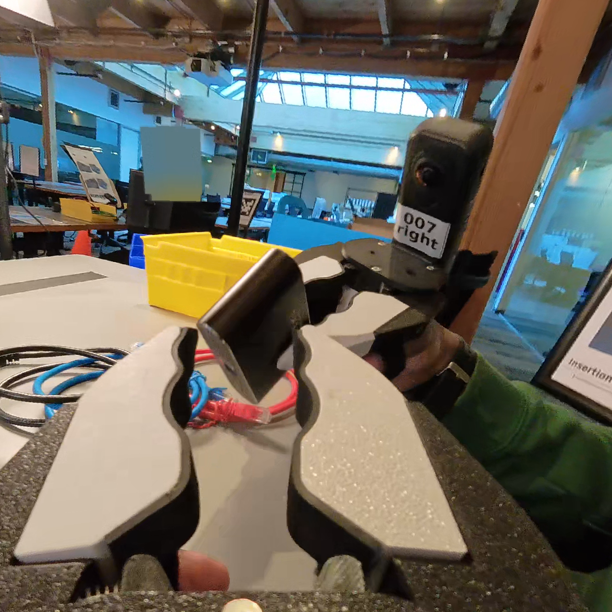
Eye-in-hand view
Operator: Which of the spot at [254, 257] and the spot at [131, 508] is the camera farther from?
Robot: The spot at [254, 257]
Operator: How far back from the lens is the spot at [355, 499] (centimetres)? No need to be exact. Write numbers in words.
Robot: Seven centimetres
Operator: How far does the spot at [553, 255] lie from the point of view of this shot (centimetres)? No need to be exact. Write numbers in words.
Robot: Four hundred eighty-six centimetres
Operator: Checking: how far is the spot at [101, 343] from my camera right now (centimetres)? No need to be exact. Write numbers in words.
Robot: Forty-one centimetres
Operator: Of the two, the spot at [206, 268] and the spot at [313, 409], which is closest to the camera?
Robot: The spot at [313, 409]
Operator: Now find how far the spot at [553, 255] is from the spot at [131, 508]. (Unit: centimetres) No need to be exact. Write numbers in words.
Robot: Five hundred fifty-two centimetres
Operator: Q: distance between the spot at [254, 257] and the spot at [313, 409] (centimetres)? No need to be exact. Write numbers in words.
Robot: Sixty-five centimetres
